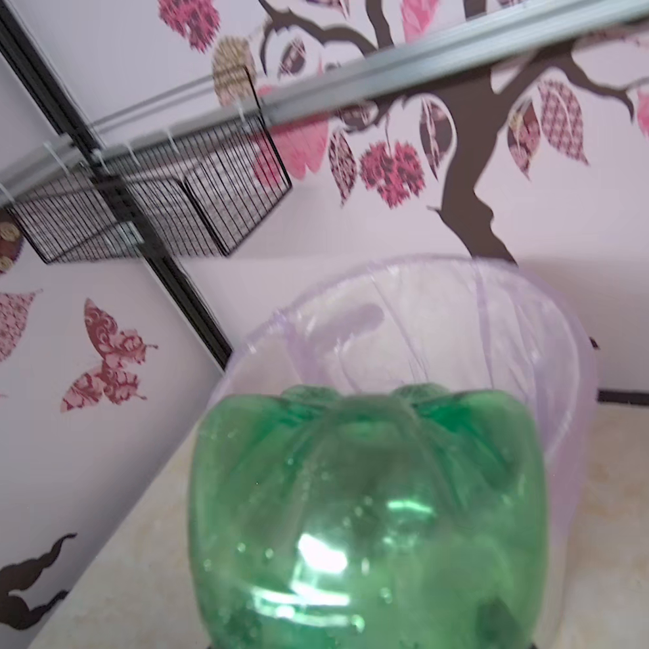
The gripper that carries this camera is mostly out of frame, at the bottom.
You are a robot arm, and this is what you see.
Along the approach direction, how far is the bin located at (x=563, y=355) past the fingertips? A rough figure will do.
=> 189 millimetres
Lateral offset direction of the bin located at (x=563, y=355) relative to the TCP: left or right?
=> right
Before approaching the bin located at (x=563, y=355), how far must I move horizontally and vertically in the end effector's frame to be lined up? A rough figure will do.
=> 124 millimetres to the right / 26 millimetres down
